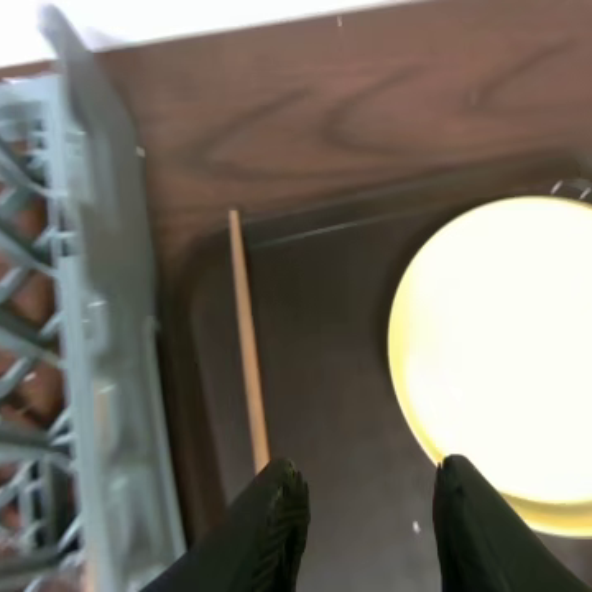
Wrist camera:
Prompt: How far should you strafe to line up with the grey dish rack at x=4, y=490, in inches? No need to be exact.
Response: 7 to the left

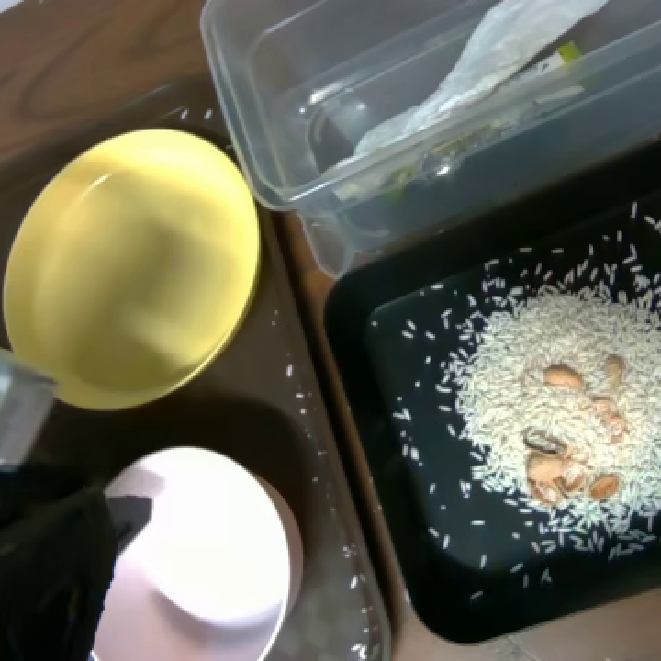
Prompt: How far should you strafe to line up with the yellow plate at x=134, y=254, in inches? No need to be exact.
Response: 7 to the left

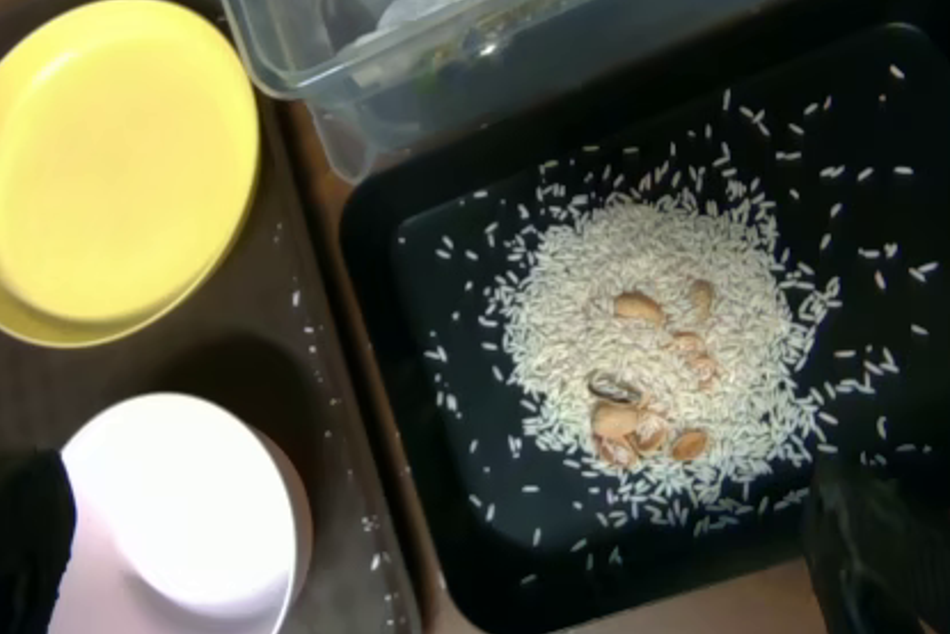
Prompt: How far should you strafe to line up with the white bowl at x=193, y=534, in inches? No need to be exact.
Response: 4 to the left

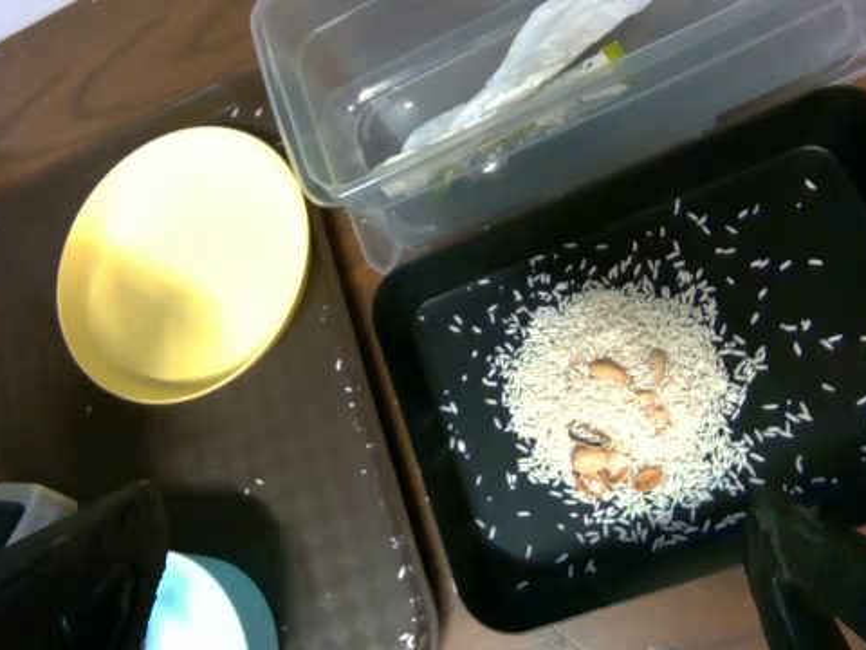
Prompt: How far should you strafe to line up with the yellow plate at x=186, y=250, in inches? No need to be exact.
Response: 7 to the left

